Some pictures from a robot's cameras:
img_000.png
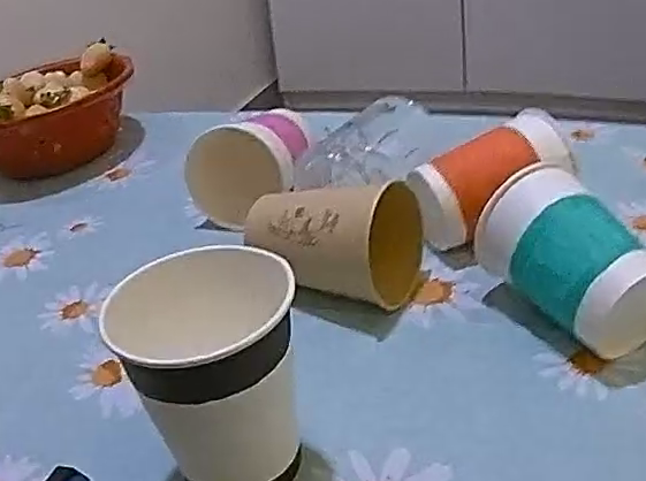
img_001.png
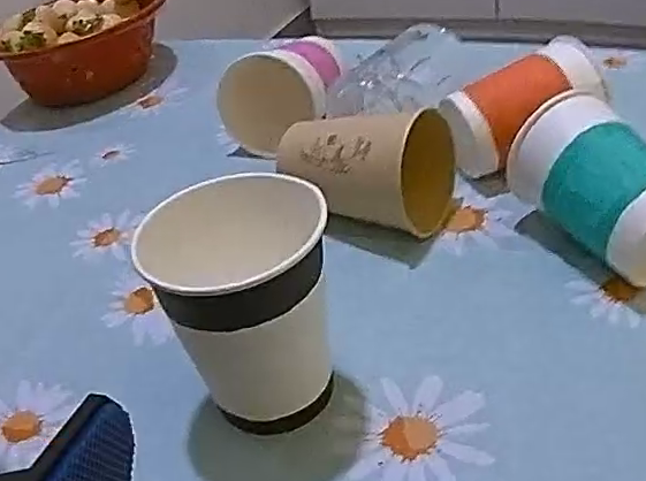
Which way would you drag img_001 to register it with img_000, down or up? Down
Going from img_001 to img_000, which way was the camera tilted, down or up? Up
